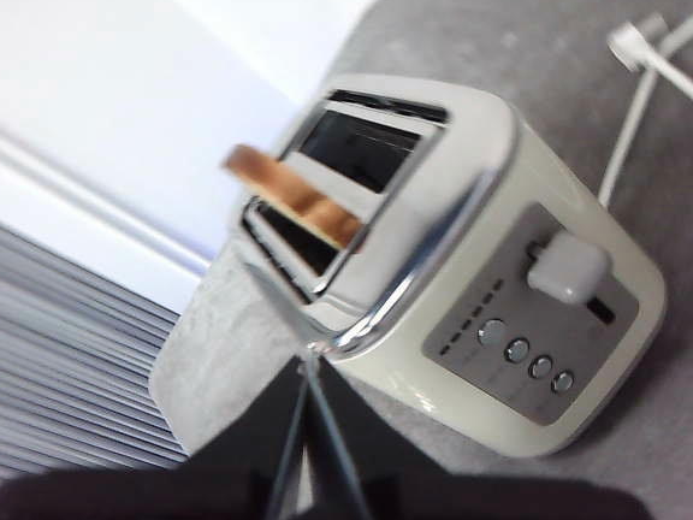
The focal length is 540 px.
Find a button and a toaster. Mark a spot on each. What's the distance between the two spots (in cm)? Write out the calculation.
Button: pixel (491, 334), depth ≈ 25.0 cm
Toaster: pixel (489, 297), depth ≈ 24.2 cm
Gap in the image plane ≈ 1.8 cm
Depth gap = 25.0 - 24.2 = 0.8 cm
Distance = √(gap in the image plane² + depth gap²) = √(1.8² + 0.8²) = 2.0 cm
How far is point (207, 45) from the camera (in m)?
1.327
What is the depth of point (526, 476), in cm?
33.9
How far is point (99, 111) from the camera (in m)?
1.241
